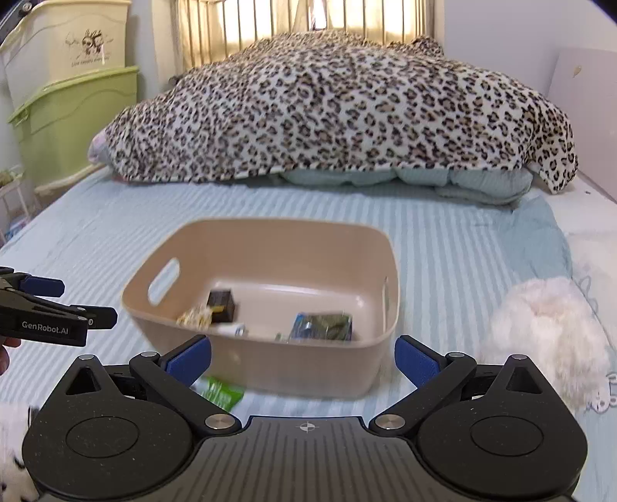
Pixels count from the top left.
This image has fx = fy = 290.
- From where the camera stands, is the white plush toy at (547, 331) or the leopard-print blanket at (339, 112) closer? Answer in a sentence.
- The white plush toy is in front.
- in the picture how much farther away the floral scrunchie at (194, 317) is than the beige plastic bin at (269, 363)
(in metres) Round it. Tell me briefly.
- By about 0.14 meters.
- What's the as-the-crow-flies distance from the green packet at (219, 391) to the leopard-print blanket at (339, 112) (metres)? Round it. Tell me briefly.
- Straight line: 0.59 meters.
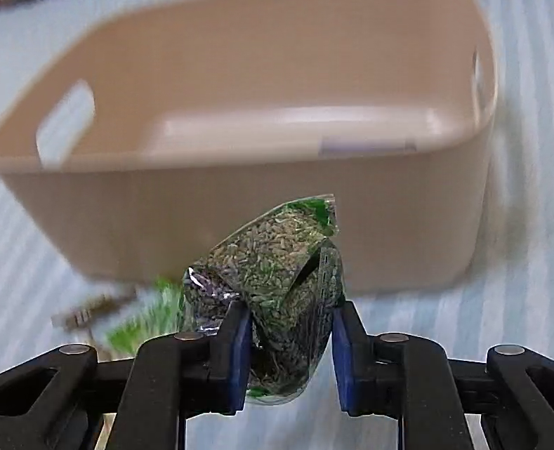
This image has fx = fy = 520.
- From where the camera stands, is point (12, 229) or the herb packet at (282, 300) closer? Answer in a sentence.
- The herb packet at (282, 300) is in front.
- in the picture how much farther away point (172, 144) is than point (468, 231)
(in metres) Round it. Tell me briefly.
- By about 0.19 meters.
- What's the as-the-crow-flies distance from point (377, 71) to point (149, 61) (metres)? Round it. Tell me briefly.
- Straight line: 0.19 meters.
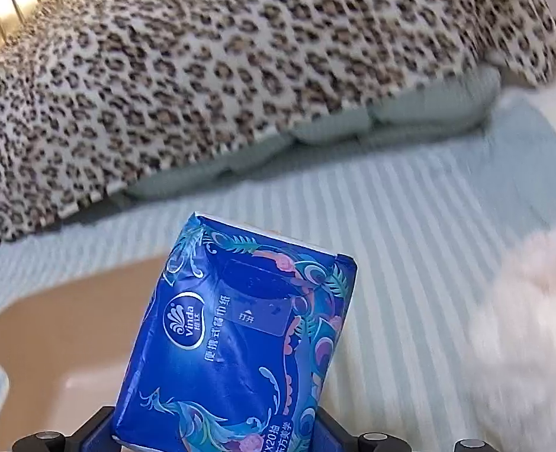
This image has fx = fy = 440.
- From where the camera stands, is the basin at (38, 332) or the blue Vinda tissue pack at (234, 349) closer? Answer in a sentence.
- The blue Vinda tissue pack is in front.
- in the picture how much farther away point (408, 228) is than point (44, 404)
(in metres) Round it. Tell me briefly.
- By about 0.14 meters.
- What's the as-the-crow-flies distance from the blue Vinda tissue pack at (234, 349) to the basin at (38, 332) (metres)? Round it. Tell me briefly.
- Straight line: 0.37 meters.
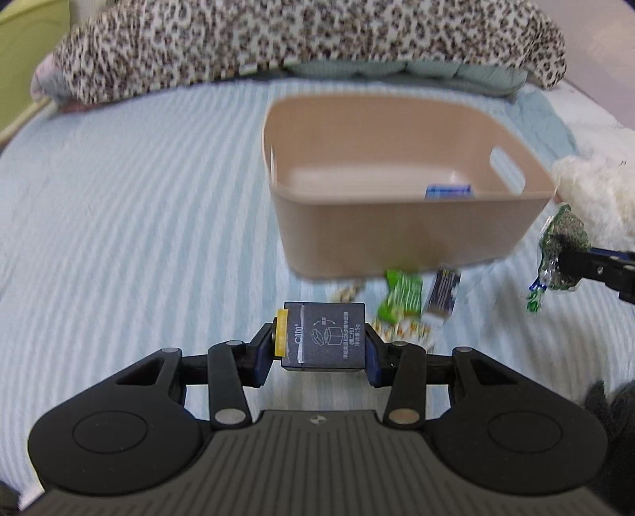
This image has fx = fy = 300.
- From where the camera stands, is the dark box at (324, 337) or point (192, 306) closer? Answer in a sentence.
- The dark box at (324, 337) is in front.
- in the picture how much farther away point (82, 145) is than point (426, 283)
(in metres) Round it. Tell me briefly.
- By about 0.15 meters.
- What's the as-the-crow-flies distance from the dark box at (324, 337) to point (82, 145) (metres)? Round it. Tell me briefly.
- Straight line: 0.65 meters.
